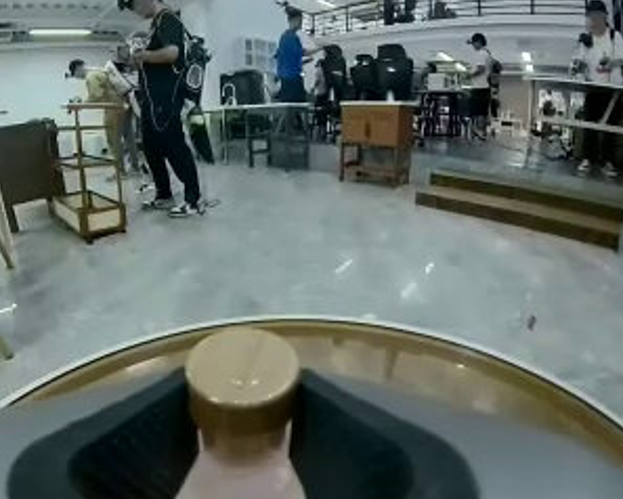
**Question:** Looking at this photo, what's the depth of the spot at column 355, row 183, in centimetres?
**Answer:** 289

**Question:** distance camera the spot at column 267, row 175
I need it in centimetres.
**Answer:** 323

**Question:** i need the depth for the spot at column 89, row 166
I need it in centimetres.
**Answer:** 140

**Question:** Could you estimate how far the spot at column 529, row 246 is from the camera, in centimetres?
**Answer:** 167

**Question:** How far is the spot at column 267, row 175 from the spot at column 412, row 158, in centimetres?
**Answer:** 145

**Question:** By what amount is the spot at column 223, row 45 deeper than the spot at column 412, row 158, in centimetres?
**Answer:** 92

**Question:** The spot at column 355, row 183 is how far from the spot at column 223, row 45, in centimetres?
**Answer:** 297

